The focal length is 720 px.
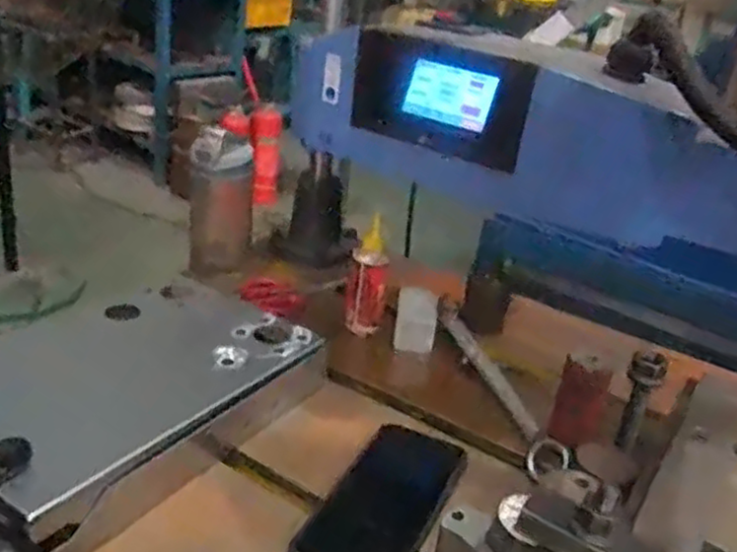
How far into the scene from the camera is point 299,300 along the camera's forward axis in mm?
811

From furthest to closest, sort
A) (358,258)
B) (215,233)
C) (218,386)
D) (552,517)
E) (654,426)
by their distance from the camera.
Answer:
(215,233), (358,258), (218,386), (654,426), (552,517)

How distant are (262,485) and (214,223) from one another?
1.304ft

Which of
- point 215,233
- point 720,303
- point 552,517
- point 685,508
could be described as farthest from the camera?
point 720,303

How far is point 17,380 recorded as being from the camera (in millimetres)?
704

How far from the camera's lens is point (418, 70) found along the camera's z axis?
2.480 ft

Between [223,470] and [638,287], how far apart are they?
2.969 feet

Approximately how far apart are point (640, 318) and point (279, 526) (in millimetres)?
913

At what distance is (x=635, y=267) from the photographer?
49.13 inches

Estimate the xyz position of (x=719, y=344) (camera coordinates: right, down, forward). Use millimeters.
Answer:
(581, 113, 1197)

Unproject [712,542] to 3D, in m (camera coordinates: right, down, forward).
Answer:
(0.255, 0.198, 0.536)

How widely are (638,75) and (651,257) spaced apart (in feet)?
2.081

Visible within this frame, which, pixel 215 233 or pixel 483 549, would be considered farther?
pixel 215 233

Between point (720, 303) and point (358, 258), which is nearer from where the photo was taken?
point (358, 258)

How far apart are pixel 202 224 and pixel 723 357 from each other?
86.8 centimetres

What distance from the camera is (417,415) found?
67.8cm

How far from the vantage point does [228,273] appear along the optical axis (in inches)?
34.58

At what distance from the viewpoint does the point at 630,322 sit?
126.9cm

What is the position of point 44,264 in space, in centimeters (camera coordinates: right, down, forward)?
(-106.5, -3.7, 237.9)

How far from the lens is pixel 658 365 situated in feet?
1.679

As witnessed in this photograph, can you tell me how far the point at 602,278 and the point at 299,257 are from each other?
1.960 feet

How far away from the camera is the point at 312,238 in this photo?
0.946 meters

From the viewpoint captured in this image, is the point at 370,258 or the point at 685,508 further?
the point at 370,258
